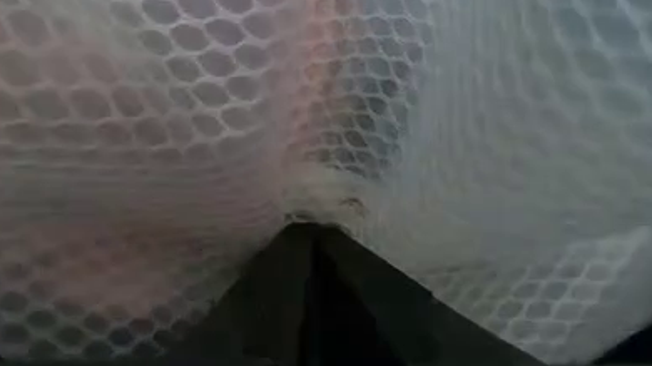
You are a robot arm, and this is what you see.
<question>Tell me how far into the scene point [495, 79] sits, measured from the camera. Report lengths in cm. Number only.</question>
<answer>11.2</answer>
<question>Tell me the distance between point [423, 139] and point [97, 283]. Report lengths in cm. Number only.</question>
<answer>7.7</answer>
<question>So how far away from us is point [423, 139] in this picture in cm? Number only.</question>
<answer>12.3</answer>
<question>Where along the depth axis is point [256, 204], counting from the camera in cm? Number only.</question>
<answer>12.1</answer>
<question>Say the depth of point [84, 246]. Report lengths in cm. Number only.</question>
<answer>11.0</answer>
